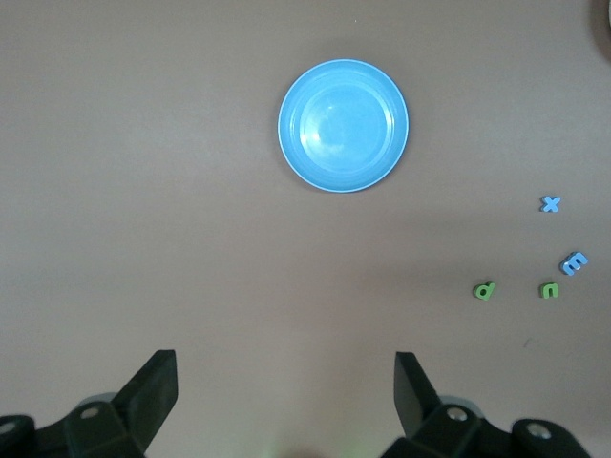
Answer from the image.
Input: What depth does the camera see pixel column 115, row 202 at?
Output: about 63.2 centimeters
Input: How far back from the lens is pixel column 112, row 237?
Output: about 64.2 centimeters
Input: Distance from pixel column 498, row 403 to the blue plate @ column 344, row 125?
Output: about 55.3 centimeters
Input: Estimate how far pixel column 589, row 93 lies from pixel column 112, row 237 in the physical scene.
Output: about 80.7 centimeters
Input: what depth is pixel column 67, row 23 at
Output: about 59.0 centimeters
Input: Identify whichever of pixel column 589, row 93 and pixel column 91, row 240 lies farther from the camera.
Output: pixel column 91, row 240
Input: Along the viewing direction, how far away is the blue plate @ column 344, row 125?
Output: about 58.4 centimeters
Input: So is pixel column 128, row 256 further from the camera than 100 centimeters, would you say? (Y/N)
Output: N
